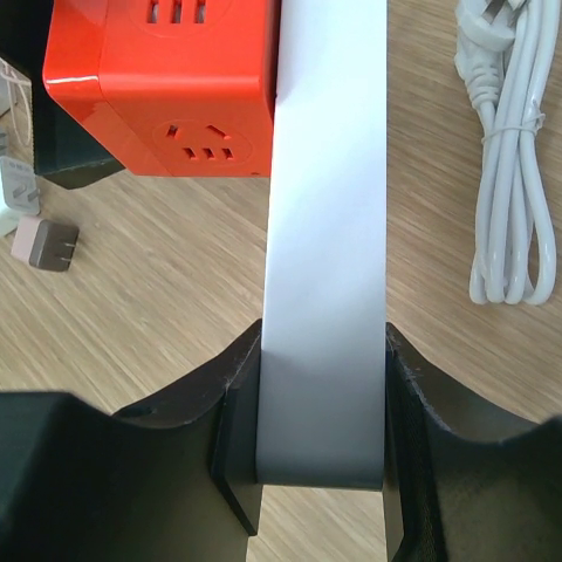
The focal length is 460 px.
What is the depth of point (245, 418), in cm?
9.9
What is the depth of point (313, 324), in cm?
11.6
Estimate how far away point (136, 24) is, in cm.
12.0
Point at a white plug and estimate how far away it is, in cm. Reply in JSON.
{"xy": [0, 193], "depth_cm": 39.5}
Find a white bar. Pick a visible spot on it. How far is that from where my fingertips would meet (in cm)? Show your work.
Where the fingertips would meet: at (323, 335), depth: about 14.9 cm
White bar: at (321, 418), depth: about 11.1 cm
Forward = object depth - fingertip depth = 11.1 - 14.9 = -3.8 cm
Right of the fingertips: about 0.0 cm
Down from the fingertips: about 1.5 cm
Total distance = sqrt(forward^2 + right^2 + down^2) = sqrt((-3.8)^2 + 0.0^2 + 1.5^2) = 4.1 cm
